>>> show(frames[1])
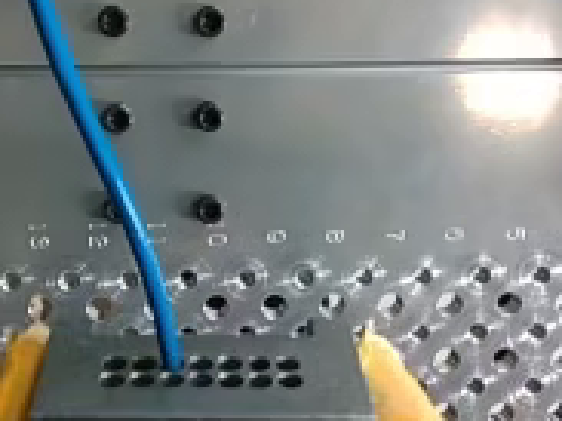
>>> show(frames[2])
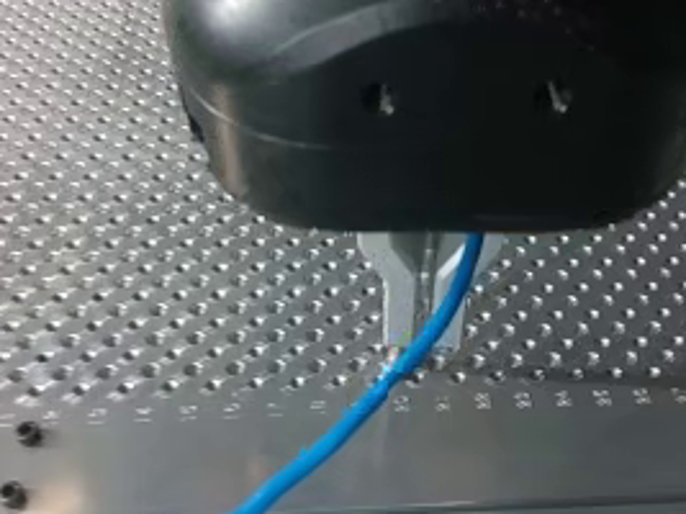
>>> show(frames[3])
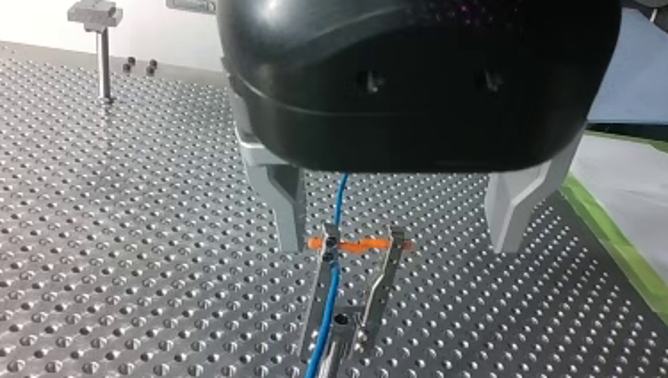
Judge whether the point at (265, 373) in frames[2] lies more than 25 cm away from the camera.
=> Yes.
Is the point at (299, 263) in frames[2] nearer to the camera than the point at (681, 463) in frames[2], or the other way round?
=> The point at (681, 463) in frames[2].
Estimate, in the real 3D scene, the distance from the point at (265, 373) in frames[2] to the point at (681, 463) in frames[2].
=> 19.9 cm.
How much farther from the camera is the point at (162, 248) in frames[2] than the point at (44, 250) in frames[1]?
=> 13.5 cm.
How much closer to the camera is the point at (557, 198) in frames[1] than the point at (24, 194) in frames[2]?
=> 14.5 cm.
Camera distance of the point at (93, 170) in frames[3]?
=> 51.5 cm.
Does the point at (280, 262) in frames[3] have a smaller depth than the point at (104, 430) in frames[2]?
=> No.
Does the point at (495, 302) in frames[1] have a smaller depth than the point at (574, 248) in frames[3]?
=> Yes.
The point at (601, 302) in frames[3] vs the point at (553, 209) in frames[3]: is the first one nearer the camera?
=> Yes.
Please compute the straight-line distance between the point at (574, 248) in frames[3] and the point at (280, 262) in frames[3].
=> 31.0 cm.
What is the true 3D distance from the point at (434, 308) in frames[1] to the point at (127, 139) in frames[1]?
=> 12.0 cm.
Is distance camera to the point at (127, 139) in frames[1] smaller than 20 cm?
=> No.
